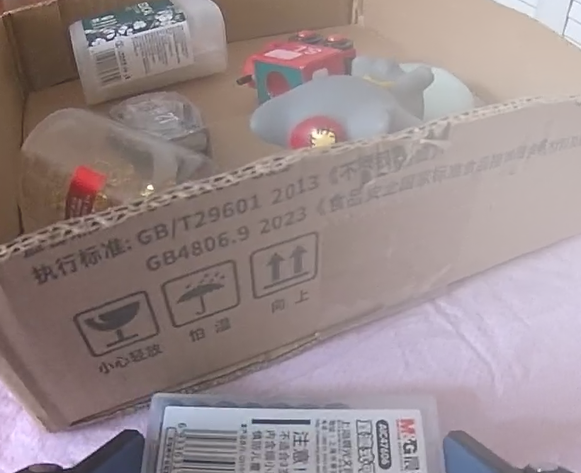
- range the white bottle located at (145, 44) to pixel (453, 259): 7.6 inches
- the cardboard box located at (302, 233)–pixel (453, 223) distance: 2.2 inches
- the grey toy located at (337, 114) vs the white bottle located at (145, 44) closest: the grey toy
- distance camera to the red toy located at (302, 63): 9.2 inches
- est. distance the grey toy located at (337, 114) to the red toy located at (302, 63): 3.0 inches
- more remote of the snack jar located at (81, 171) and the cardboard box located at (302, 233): the snack jar
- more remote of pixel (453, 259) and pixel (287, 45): pixel (287, 45)
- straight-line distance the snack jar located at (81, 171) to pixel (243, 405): 3.6 inches
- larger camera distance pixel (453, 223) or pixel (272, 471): pixel (453, 223)
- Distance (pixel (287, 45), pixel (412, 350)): 6.6 inches
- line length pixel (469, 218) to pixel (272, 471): 4.0 inches
